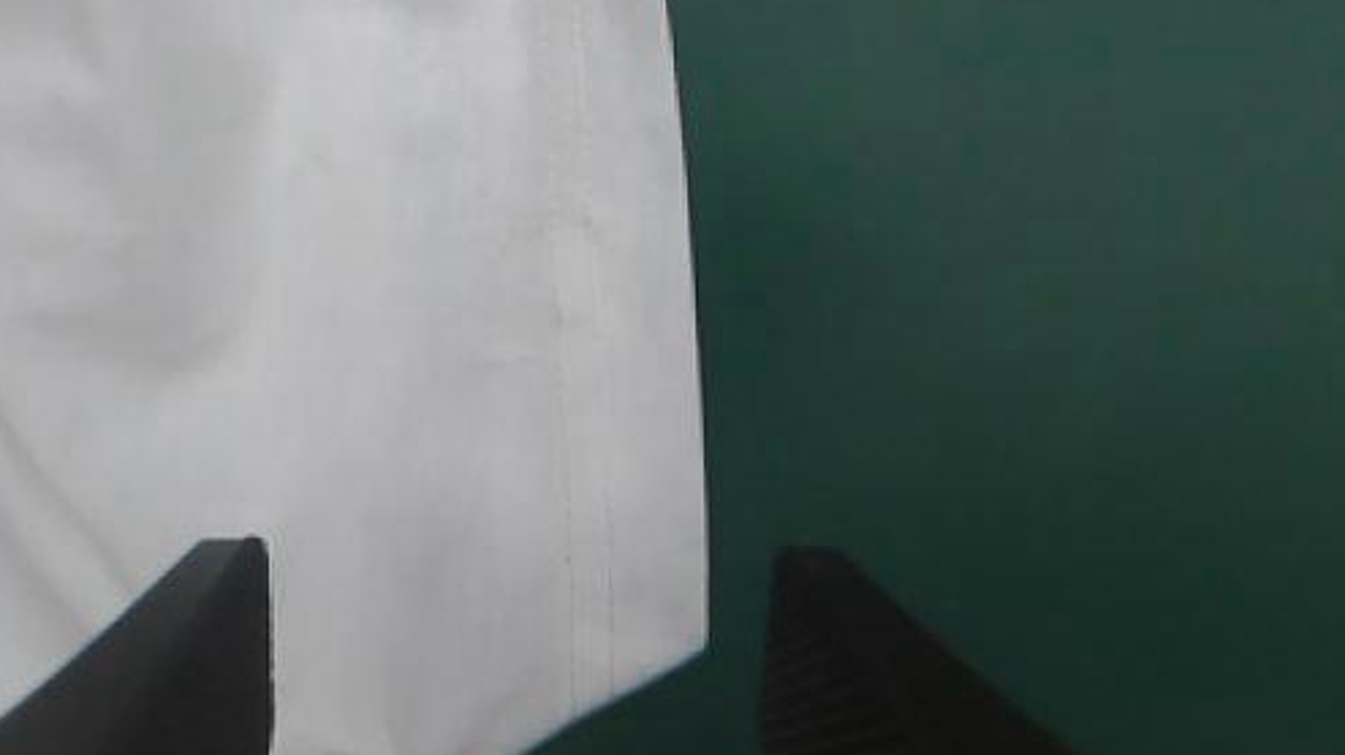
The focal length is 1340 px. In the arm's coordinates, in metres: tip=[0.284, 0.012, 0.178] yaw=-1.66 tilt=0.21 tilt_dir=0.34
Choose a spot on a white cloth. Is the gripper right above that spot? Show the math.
White cloth: pixel (158, 134)
Going straight down, the gripper lands at: (565, 383)
Gap right in the picture ≈ -0.067 m
Gap up in the picture ≈ 0.039 m
Picture right, in the arm's axes = (cos(yaw), sin(yaw)) = (cos(-1.66), sin(-1.66)) = (-0.089, -0.996)
Picture up, in the arm's axes = (-sin(yaw), cos(yaw)) = (0.996, -0.089)
Move = gap right · picture right + gap up · picture up = -0.067 · (-0.089, -0.996) + 0.039 · (0.996, -0.089) = (0.045, 0.063) m
Goal = tip + move = (0.284, 0.012) + (0.045, 0.063) = (0.329, 0.075) m
Length of the move = √(0.045² + 0.063²) = 0.077 m
Lined up (within 0.02 m)? 0.077 ≥ 0.02, so no
